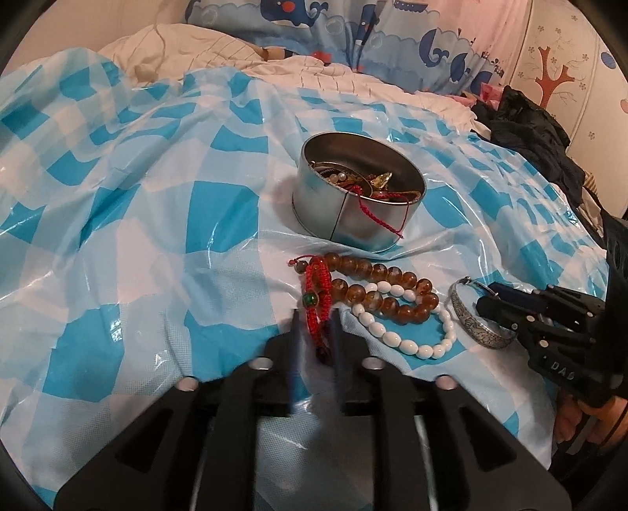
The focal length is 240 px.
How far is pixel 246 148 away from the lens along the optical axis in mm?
214

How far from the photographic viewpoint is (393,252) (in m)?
0.178

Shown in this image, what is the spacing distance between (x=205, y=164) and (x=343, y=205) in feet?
0.386

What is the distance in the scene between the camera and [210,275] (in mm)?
133

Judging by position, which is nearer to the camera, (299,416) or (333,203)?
(299,416)

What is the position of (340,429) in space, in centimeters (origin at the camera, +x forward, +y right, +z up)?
(7.7, 1.1, -6.8)

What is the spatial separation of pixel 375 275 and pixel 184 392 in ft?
0.432

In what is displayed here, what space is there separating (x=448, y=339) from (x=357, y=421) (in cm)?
7.8

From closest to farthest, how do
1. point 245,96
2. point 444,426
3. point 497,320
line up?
point 444,426 → point 497,320 → point 245,96

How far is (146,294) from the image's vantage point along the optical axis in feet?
0.331

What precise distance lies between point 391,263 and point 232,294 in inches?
4.47

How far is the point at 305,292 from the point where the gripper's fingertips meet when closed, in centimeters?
1.5

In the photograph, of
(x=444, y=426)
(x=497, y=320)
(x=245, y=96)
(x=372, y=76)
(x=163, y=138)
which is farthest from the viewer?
(x=372, y=76)

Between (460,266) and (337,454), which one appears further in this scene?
(460,266)

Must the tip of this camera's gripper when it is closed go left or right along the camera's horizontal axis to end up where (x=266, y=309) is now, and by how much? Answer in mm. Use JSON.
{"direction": "left", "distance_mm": 24}

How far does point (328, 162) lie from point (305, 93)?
0.433 metres

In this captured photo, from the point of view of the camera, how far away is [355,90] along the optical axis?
61.9 cm

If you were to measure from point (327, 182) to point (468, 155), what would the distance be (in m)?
0.364

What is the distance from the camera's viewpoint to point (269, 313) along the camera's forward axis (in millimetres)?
126

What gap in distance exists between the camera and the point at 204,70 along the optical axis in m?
0.340

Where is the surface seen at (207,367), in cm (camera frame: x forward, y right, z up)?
(8.9, -4.5, -4.8)

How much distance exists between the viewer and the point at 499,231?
0.710 ft

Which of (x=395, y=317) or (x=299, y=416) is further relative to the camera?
(x=395, y=317)

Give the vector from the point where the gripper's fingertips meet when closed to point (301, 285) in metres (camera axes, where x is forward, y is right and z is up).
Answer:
(0.010, -0.006, 0.018)

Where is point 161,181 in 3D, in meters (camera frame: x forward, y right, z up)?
(0.161, -0.121, 0.060)

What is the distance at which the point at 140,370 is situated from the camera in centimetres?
7.7

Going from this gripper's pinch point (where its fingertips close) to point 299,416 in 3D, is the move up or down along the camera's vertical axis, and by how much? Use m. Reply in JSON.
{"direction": "down", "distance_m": 0.026}
